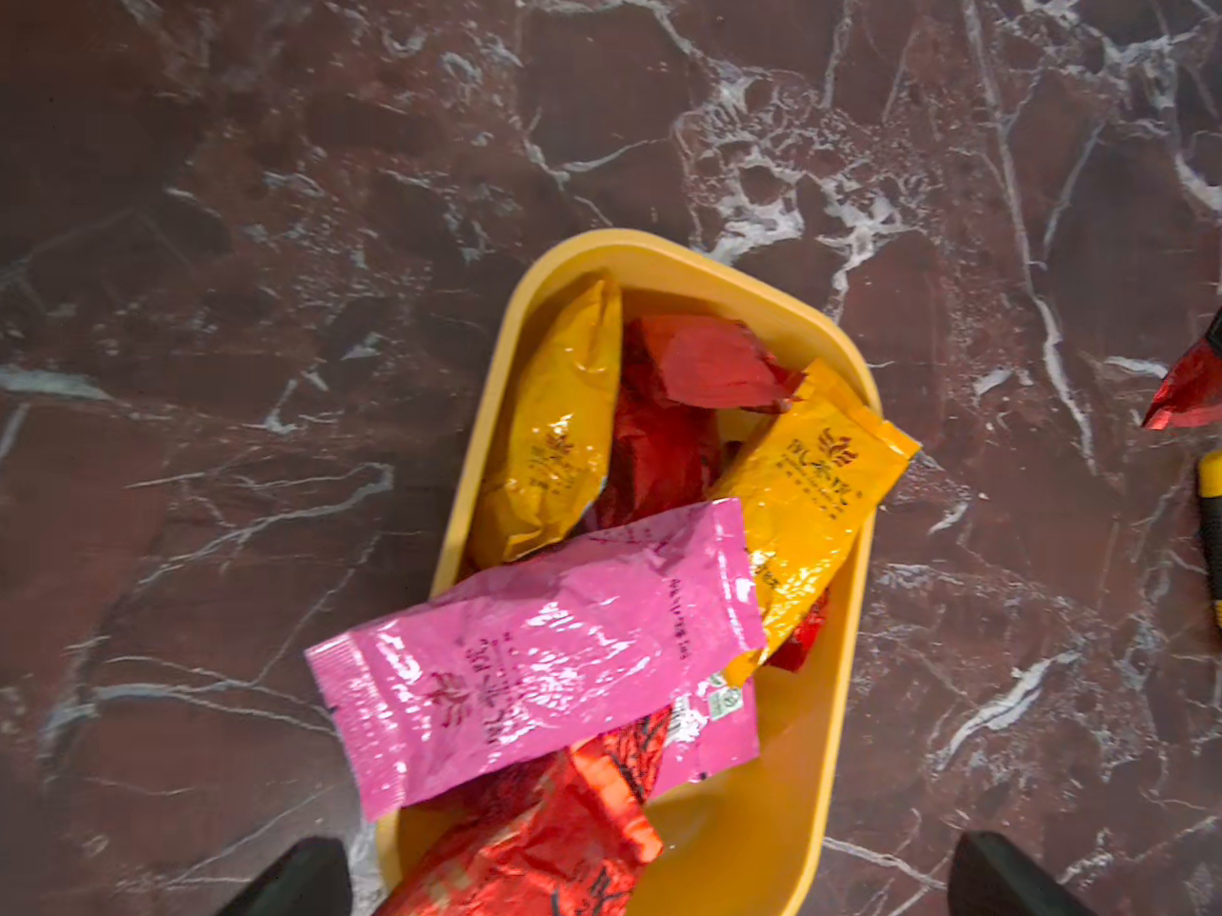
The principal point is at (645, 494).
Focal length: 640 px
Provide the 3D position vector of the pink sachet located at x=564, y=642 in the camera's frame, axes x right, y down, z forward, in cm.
[-2.5, 3.9, 18.9]
